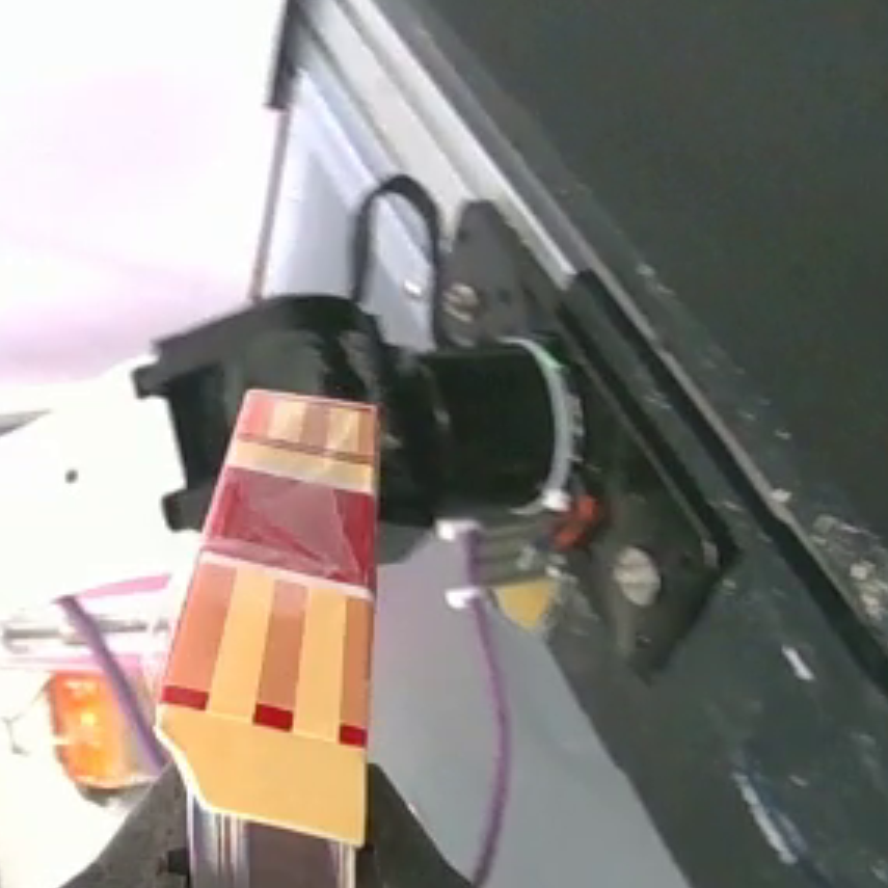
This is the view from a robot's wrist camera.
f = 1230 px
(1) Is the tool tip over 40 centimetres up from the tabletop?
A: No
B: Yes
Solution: A: No
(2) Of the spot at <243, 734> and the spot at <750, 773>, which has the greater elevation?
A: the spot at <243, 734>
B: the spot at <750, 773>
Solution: A: the spot at <243, 734>
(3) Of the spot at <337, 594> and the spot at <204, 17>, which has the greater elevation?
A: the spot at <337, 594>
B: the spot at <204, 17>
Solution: A: the spot at <337, 594>
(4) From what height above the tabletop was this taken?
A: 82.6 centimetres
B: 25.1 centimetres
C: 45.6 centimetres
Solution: B: 25.1 centimetres
